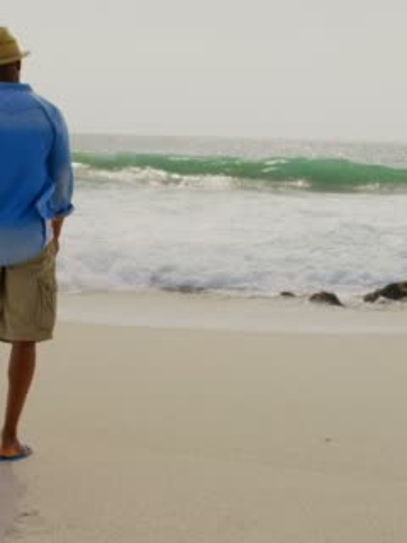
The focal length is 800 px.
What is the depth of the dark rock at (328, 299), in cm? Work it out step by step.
Edge pixels: (308, 298), (343, 303)
Actual size ≈ 28.2 cm
Size in pixels = √((343 − 308)² + (303 − 298)²) = 35 px
Depth = focal length × actual size / size in pixels = 800 × 28.2 / 35 = 644.6 cm
